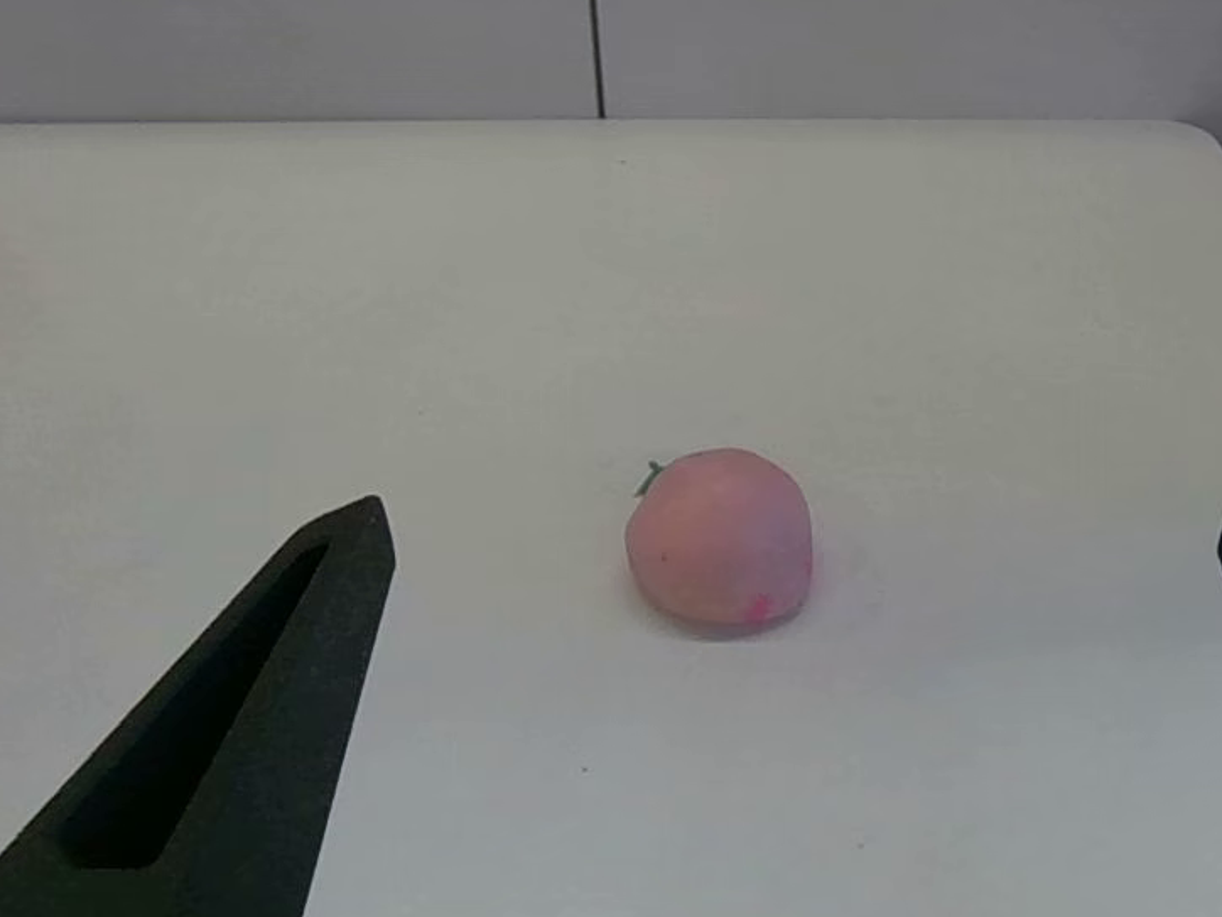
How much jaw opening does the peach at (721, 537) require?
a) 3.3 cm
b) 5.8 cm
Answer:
b) 5.8 cm
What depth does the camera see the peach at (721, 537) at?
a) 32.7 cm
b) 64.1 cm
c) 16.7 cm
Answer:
a) 32.7 cm
